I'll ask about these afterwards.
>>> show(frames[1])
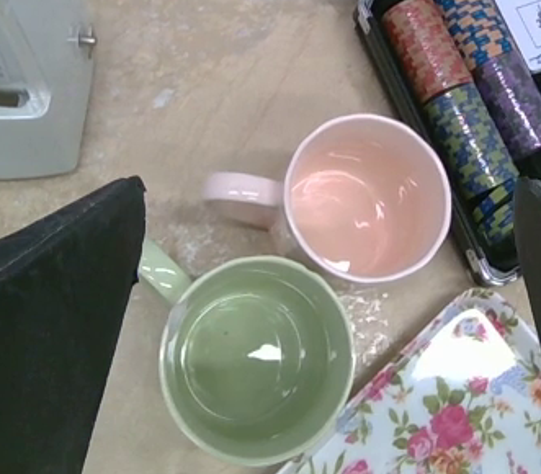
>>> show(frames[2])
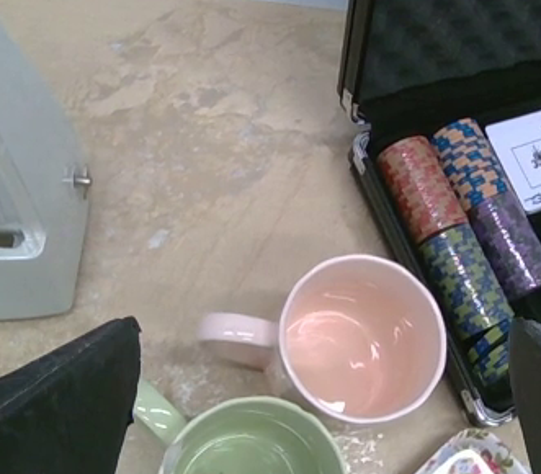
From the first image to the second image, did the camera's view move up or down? up
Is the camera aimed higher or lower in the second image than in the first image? higher
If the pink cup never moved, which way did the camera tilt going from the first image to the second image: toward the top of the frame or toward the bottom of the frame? toward the top of the frame
